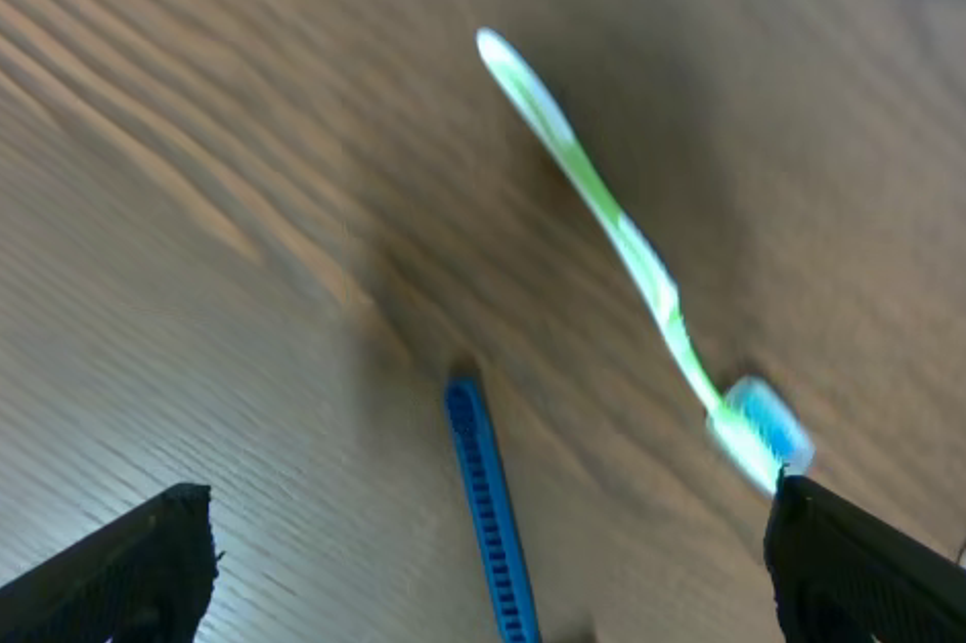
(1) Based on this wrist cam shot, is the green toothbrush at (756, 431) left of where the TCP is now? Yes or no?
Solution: No
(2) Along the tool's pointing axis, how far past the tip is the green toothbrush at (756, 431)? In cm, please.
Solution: 12.1
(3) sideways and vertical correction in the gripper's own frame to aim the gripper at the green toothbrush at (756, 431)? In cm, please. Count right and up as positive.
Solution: 10.1, -8.3
